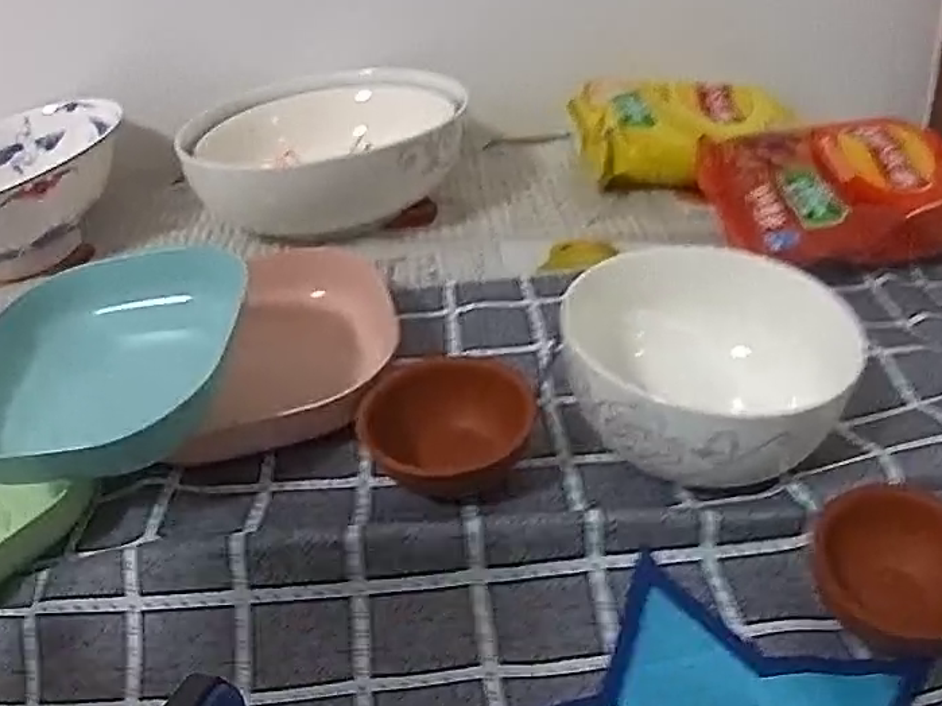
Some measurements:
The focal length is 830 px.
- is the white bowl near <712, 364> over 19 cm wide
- No
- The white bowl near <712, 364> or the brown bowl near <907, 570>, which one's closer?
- The brown bowl
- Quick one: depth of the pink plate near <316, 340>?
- 39.8 cm
